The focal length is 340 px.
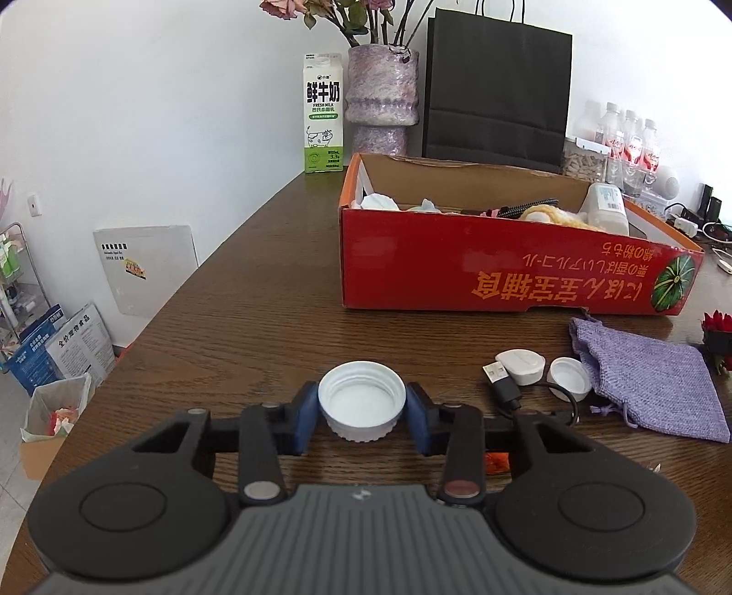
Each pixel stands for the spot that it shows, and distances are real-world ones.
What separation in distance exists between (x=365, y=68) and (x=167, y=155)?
0.547 m

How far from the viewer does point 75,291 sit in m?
1.007

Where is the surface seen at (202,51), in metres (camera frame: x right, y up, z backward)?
(-0.364, 0.576, -0.551)

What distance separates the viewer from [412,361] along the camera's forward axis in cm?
19.9

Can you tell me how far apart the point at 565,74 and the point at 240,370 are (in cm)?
65.4

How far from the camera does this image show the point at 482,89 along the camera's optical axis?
1.573 feet

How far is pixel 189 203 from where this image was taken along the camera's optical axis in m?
0.774

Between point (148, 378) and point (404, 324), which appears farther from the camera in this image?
point (404, 324)

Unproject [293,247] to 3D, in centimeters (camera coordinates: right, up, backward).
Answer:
(-6.8, 5.7, -32.6)

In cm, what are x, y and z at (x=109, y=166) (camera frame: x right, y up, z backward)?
(-73.0, 39.9, -72.0)

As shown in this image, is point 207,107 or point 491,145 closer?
point 491,145

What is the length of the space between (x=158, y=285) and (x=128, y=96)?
0.579 metres

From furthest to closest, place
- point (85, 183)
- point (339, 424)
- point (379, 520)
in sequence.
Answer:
point (85, 183)
point (339, 424)
point (379, 520)

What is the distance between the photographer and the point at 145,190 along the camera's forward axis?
2.493 feet

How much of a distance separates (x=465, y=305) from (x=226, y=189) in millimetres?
713

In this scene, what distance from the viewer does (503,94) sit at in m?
0.476

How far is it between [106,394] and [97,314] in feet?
4.103

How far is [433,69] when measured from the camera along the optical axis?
18.52 inches

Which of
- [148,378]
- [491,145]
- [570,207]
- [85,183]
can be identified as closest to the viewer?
[148,378]

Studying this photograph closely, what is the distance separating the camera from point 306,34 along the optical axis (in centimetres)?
53.2

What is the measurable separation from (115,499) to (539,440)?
99 mm

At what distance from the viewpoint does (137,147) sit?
0.688m

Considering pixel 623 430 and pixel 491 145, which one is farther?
pixel 491 145
